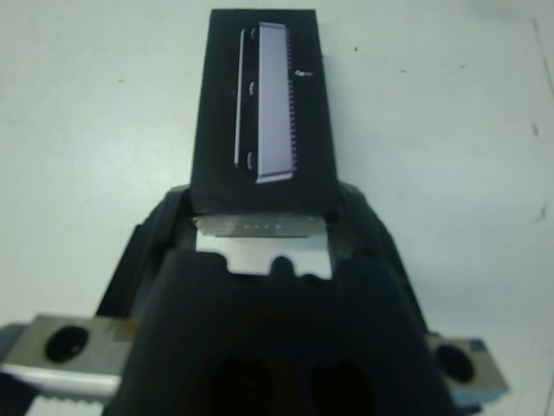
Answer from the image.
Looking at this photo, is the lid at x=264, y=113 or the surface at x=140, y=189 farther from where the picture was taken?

surface at x=140, y=189

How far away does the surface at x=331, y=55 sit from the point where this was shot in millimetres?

159

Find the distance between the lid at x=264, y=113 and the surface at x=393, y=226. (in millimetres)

98

